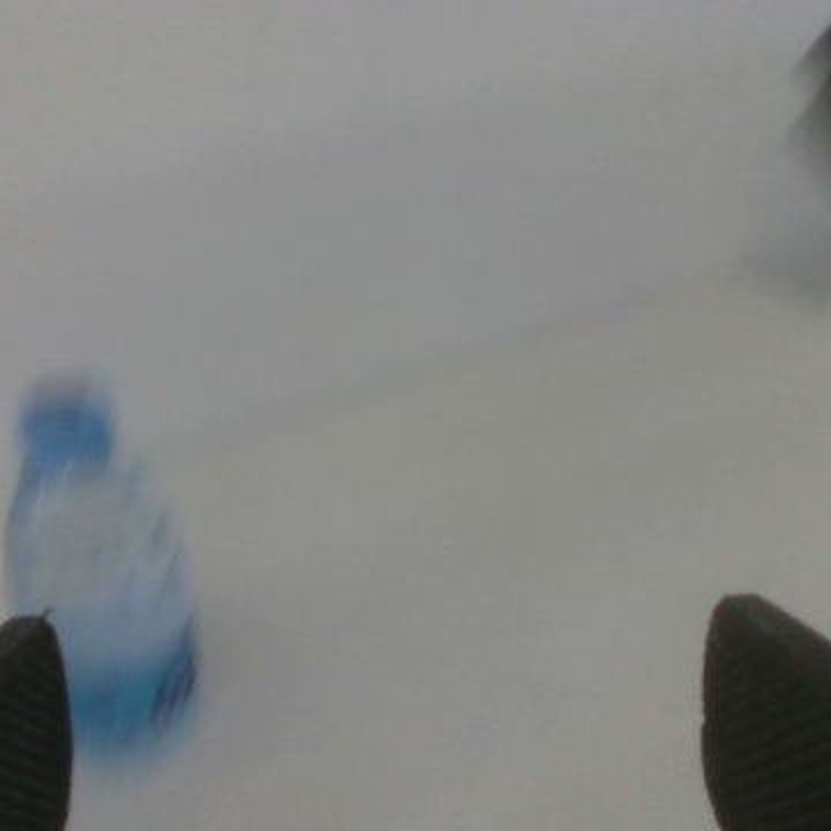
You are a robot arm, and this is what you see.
### Before grasping the bottle, should you move the gripper right?
No

### If the gripper moves 5.6 inches in the direction it points, is it still short of the bottle, or not?
Yes

